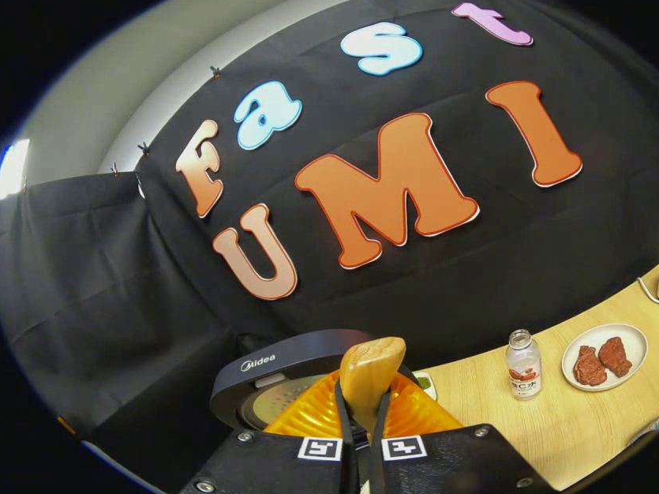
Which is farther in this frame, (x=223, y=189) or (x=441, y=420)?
(x=223, y=189)

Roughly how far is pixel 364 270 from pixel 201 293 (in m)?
0.696

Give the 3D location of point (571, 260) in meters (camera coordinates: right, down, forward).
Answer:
(0.584, 0.032, 0.397)

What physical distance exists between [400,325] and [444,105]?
639 millimetres

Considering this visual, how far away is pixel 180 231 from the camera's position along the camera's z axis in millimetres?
888

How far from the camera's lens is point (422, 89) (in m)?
0.446

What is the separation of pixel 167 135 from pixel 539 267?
54.46 inches

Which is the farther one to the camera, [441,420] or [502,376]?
[502,376]

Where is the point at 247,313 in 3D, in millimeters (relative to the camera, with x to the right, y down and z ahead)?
(-328, 291, 922)

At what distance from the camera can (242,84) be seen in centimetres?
62.8

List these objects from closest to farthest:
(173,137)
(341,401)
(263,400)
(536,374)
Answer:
(341,401)
(263,400)
(536,374)
(173,137)

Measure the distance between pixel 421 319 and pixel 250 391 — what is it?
1.735ft

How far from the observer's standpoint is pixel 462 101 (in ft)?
1.372

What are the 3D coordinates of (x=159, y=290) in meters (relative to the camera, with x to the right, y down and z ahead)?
(-0.651, 0.177, 0.782)

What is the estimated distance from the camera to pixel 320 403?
0.094 meters

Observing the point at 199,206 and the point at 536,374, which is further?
the point at 199,206

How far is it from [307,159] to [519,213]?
1.742 ft

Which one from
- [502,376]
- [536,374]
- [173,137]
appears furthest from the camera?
[173,137]

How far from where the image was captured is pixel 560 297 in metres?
0.426

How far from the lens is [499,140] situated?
414 millimetres

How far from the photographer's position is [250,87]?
620 millimetres

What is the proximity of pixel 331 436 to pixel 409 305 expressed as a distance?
576mm

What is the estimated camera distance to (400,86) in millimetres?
463
